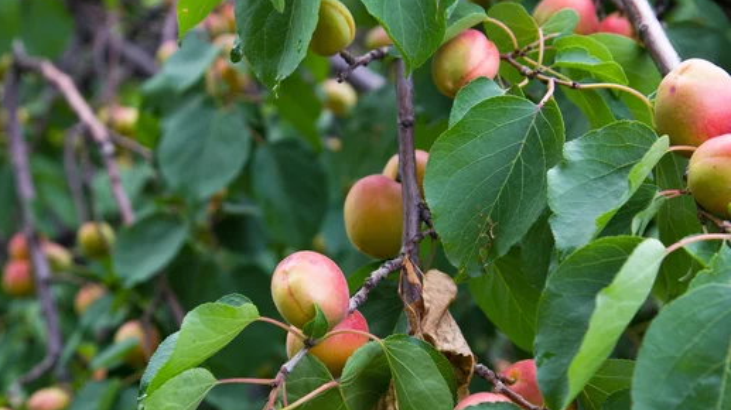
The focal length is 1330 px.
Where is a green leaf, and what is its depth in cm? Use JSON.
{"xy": [491, 177], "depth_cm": 59.3}
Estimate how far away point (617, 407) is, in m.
0.549
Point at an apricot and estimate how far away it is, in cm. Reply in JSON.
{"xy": [375, 217], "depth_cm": 64.6}
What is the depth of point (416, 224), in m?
0.626
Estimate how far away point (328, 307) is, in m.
0.570
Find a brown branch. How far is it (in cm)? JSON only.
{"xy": [30, 233], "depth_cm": 118.6}
